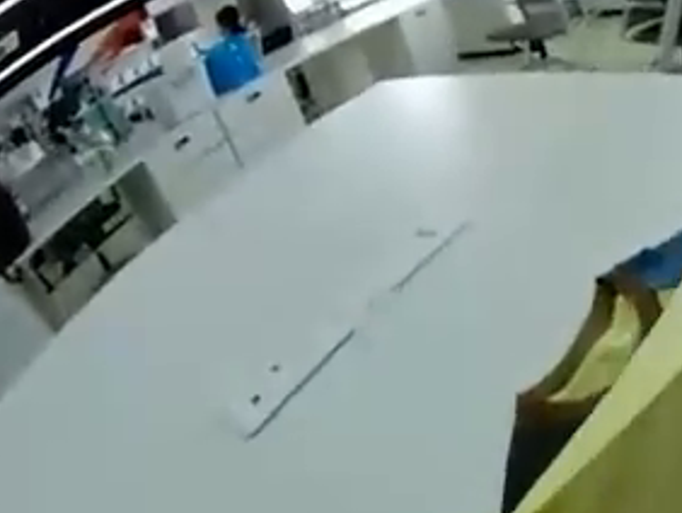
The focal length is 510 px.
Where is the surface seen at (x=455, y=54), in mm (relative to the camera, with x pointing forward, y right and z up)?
(3205, 691, 1366)

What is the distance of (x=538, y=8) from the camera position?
111.71 inches

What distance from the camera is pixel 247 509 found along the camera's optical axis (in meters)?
0.34

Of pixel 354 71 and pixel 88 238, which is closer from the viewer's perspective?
pixel 88 238

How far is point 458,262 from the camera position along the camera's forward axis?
455 millimetres

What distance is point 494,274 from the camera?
1.367 feet

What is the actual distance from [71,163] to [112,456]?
3.24m

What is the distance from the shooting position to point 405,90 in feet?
3.39

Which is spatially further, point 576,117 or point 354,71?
point 354,71

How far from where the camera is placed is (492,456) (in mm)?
279

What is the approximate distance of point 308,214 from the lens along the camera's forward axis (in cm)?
69.9

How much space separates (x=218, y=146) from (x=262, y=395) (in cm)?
206.7

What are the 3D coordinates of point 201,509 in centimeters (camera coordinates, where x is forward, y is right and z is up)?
(35.5, -12.0, -18.5)

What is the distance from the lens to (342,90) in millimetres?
3457

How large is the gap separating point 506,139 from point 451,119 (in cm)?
15.9

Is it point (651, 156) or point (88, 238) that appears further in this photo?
point (88, 238)

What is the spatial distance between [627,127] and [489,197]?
0.21 m

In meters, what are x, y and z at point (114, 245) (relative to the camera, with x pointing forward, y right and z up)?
(3.430, -1.643, 0.114)

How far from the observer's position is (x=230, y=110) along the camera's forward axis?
2335mm

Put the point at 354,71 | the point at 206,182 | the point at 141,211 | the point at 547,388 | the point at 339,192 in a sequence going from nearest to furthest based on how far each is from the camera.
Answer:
the point at 547,388 → the point at 339,192 → the point at 206,182 → the point at 141,211 → the point at 354,71

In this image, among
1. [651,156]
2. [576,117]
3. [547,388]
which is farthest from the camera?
[576,117]

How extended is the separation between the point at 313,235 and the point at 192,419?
274 mm

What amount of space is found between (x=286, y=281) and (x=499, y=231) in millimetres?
239
